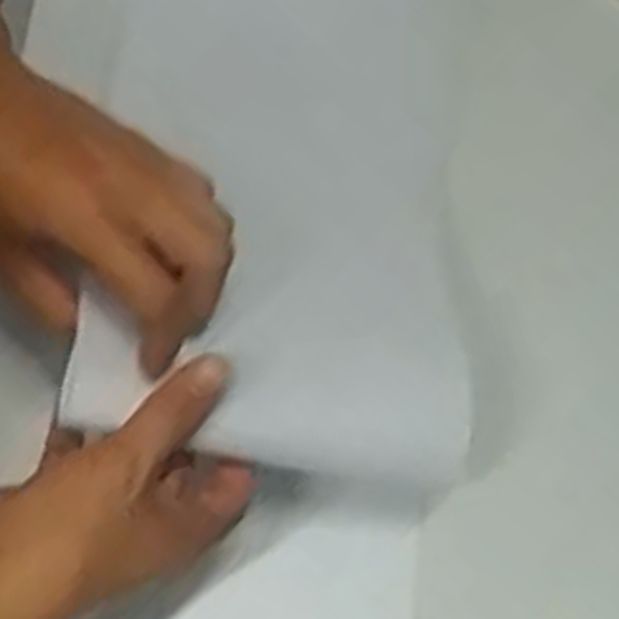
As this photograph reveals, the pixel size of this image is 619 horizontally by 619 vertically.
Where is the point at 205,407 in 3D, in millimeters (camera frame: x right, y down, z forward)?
(-42, 39, 501)

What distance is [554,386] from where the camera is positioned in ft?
2.784

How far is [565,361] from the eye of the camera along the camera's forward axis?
2.819ft

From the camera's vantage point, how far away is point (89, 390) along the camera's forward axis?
516 millimetres

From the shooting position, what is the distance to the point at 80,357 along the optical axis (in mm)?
516

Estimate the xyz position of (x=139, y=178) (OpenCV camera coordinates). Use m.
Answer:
(-0.069, -0.053, 0.493)

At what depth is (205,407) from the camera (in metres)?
0.501

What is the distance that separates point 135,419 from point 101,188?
0.305 ft

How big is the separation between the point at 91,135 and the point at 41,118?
0.021 meters

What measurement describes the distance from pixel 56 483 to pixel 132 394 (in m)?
0.057

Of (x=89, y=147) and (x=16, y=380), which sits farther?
(x=16, y=380)

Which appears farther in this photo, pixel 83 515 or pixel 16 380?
pixel 16 380

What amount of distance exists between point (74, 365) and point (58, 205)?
0.072m

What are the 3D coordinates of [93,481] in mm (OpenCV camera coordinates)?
(-82, 64, 472)

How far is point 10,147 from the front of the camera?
0.480 meters

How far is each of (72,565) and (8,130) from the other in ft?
0.554

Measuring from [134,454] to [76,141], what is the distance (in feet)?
0.411

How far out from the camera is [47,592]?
1.481 ft

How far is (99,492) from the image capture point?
47.1 centimetres

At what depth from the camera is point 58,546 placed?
18.07 inches
